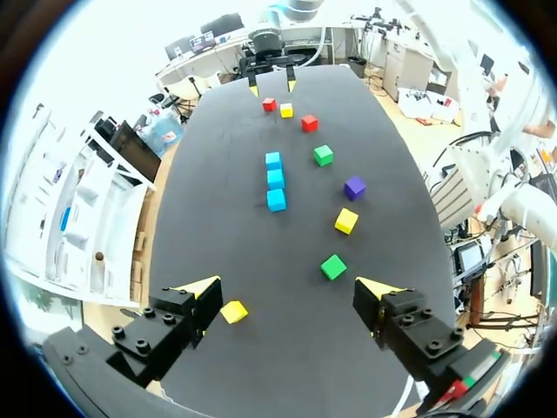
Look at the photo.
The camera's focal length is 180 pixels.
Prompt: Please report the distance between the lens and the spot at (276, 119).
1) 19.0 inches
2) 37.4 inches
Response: 1

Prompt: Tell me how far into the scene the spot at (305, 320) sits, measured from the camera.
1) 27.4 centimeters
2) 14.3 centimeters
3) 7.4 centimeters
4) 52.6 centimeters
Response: 1

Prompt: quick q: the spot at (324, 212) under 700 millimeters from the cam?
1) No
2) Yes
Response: 2

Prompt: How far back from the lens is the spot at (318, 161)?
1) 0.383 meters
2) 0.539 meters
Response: 1

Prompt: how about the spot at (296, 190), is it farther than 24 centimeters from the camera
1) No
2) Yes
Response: 2

